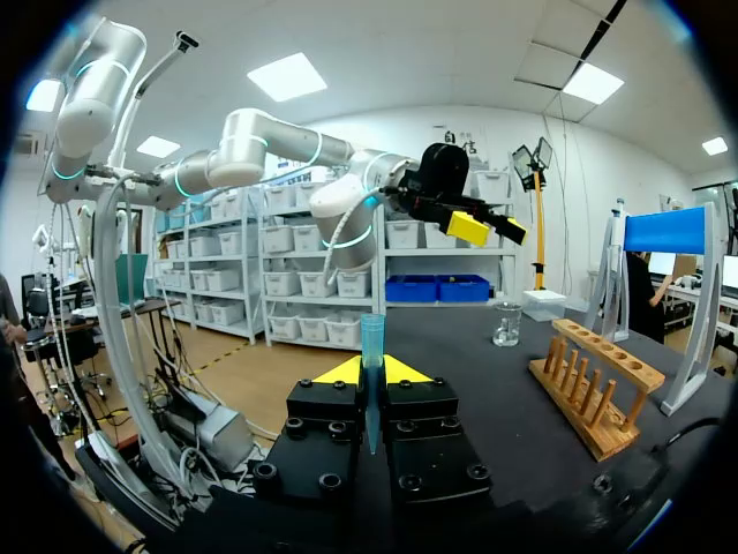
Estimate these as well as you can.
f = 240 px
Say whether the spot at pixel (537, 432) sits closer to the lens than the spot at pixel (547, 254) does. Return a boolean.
true

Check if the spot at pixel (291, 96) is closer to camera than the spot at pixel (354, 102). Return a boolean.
true

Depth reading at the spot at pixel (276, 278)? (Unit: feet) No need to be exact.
7 feet

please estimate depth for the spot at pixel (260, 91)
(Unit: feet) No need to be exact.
6 feet

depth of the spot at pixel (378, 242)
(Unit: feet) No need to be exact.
7 feet

